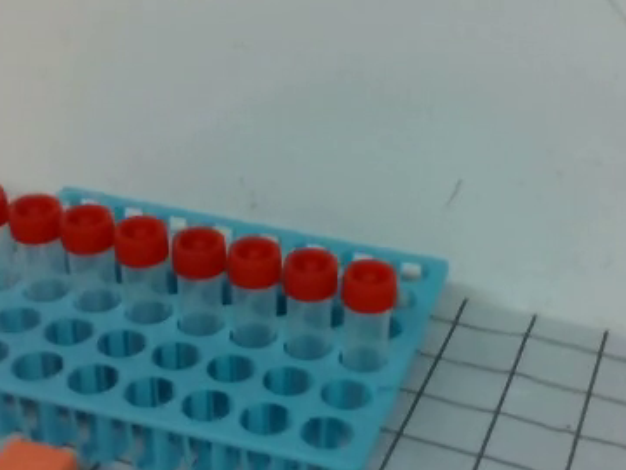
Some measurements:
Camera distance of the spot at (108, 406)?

About 51.9 centimeters

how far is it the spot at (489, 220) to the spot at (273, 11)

About 18.7 centimeters

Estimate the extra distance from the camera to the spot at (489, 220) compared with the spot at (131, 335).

About 9.5 centimeters

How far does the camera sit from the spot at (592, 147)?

About 62.0 centimeters

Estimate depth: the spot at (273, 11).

About 66.0 centimeters

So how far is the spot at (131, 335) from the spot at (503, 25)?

About 27.4 centimeters

